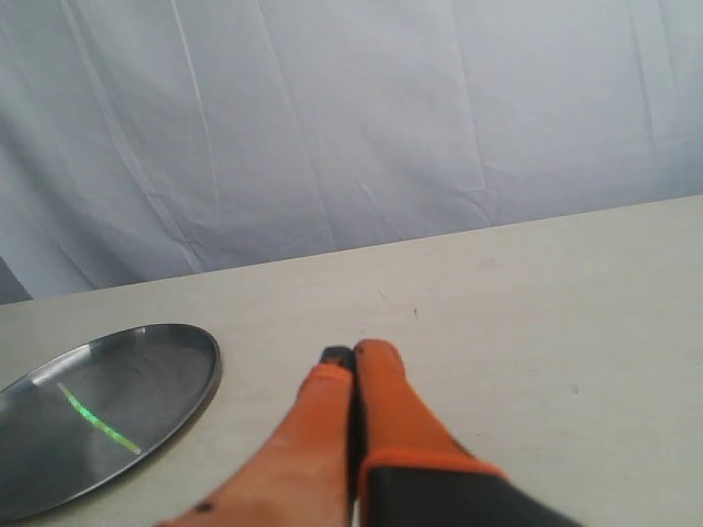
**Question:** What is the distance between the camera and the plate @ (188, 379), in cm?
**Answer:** 54.0 centimeters

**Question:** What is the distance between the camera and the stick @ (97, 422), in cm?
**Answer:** 51.3 centimeters

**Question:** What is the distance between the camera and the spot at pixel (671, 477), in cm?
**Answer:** 32.5 centimeters

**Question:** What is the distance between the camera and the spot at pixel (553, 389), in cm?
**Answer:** 41.4 centimeters

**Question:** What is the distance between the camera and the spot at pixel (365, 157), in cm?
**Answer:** 79.9 centimeters

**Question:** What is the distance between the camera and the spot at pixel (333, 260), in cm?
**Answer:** 71.9 centimeters

